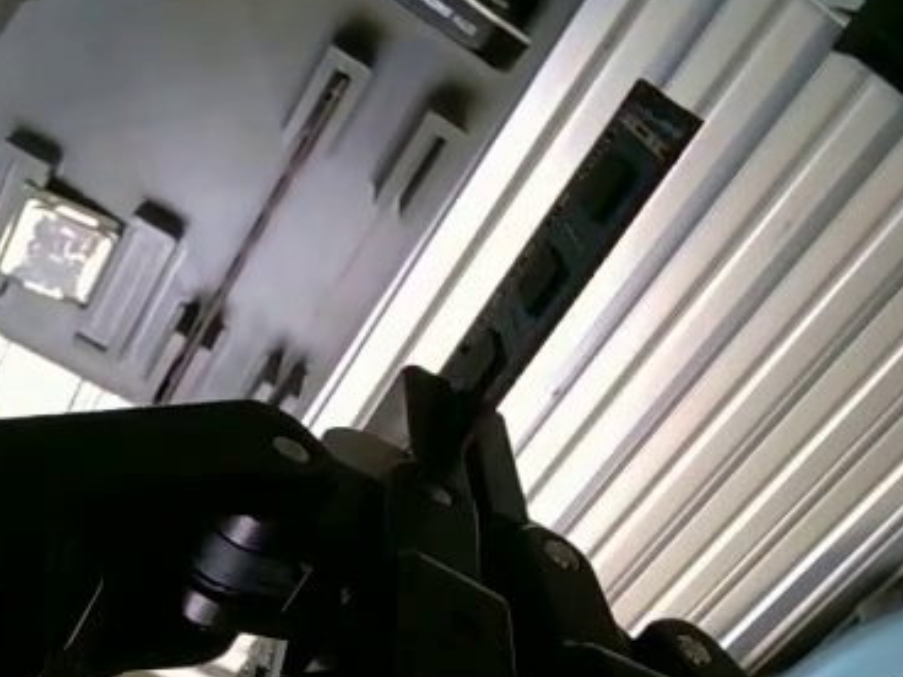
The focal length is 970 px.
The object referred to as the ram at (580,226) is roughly 5.0 centimeters long.
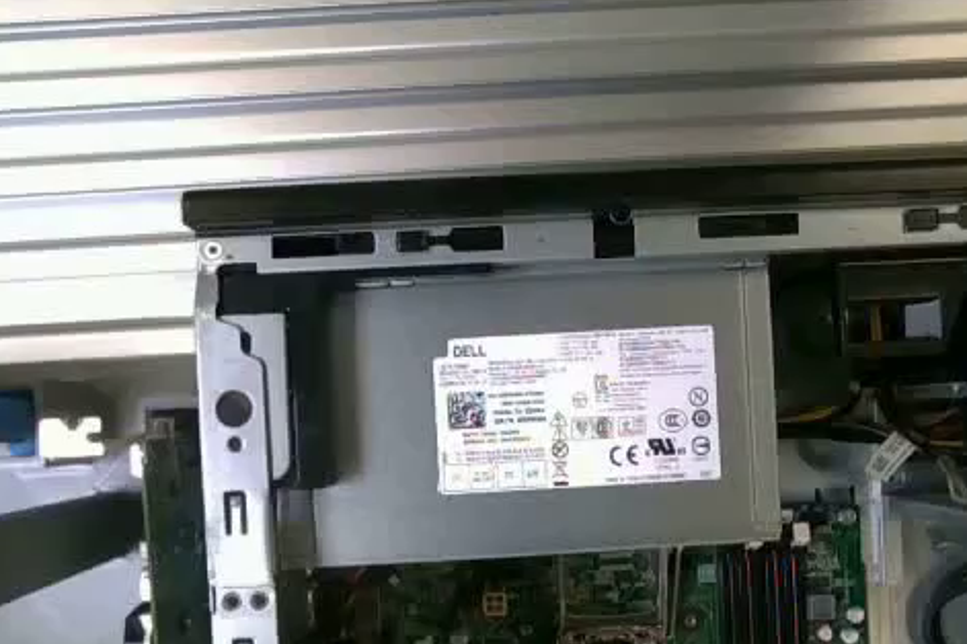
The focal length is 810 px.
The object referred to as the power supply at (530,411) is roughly 12.1 centimeters long.
